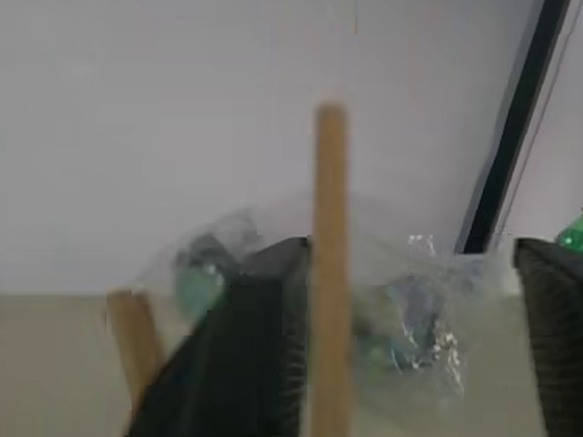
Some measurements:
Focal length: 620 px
Operator: Between point <517, 174> and point <353, 21>, which is further from where the shot was taken?
Robot: Point <517, 174>
Operator: How far is point <539, 11> from me, looking through this camera? (Unit: inches) Roughly is fine. Spell it out.
Robot: Thirty-two inches
Operator: How far back from the lens is point <535, 243>? (Unit: inches) Roughly is fine. Spell it out.
Robot: Four inches
Operator: Which is the closer of the two, point <430, 127> or point <370, 314>?
Robot: Point <370, 314>
Operator: i need the depth for point <517, 10>
(Unit: inches) Roughly is fine. Spell it out.
Robot: Thirty-one inches
Operator: Let me check the distance from point <517, 174> to point <353, 21>. (Unit: inches) Roughly is fine. Spell it out.
Robot: Fourteen inches
Operator: how far is point <535, 243> from point <370, 314> in real life
(Unit: inches) Roughly is fine. Spell it out.
Robot: Fourteen inches
